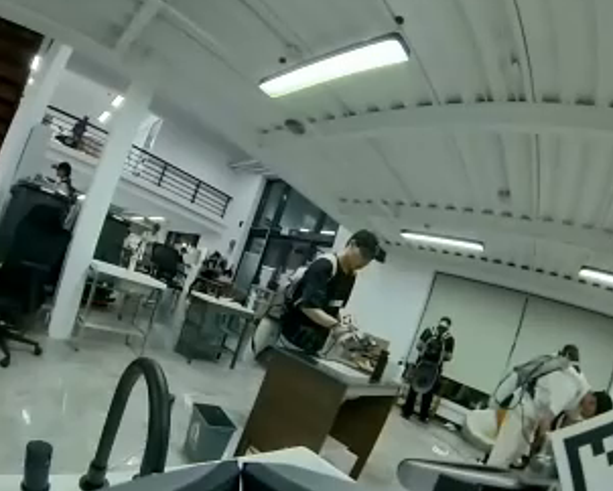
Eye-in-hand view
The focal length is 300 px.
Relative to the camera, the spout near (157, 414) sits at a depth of 0.27 m.
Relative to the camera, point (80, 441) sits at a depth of 1.08 m.
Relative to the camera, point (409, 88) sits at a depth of 2.51 m.
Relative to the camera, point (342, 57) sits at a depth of 1.98 m.
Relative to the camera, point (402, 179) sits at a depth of 4.00 m.
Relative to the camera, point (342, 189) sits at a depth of 4.87 m.
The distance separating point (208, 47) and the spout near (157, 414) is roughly 3.14 m.
